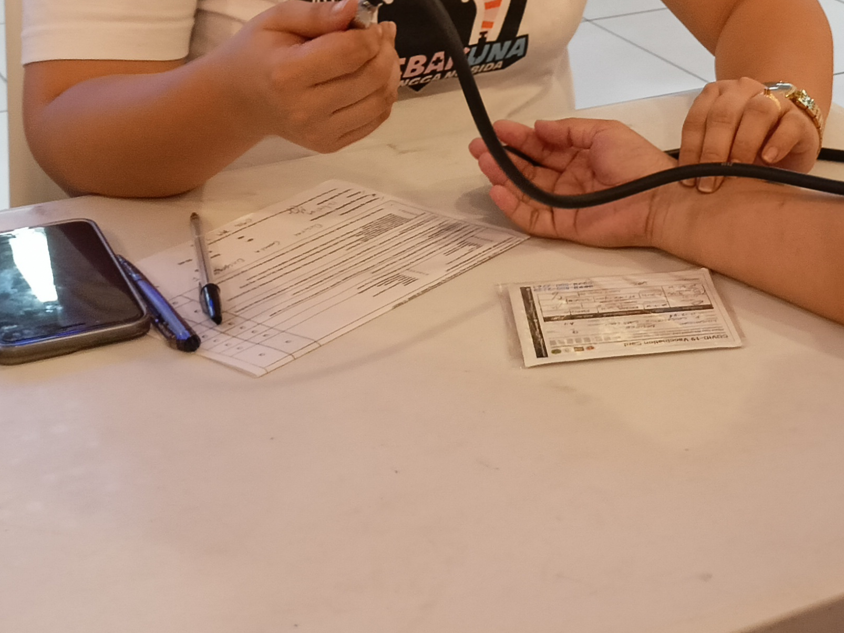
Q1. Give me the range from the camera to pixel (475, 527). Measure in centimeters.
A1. About 97.7 cm.

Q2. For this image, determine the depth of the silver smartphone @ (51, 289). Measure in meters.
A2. Roughly 1.156 m from the viewpoint.

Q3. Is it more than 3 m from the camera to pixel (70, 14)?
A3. no

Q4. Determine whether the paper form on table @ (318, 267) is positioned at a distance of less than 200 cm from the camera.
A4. yes

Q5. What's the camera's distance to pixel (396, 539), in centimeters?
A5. I'd estimate 96.8 cm.

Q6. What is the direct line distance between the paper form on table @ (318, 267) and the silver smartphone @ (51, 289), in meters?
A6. I'd say 0.135 m.

